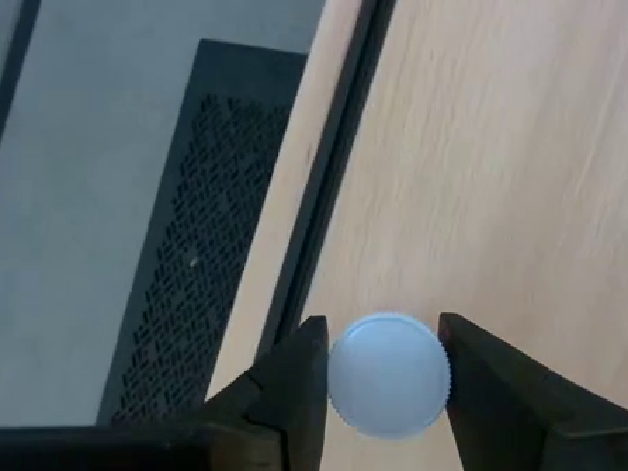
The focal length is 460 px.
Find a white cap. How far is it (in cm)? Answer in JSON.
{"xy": [388, 364], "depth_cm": 9.2}
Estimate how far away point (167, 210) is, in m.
0.548
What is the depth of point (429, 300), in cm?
15.7
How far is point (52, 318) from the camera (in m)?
1.201
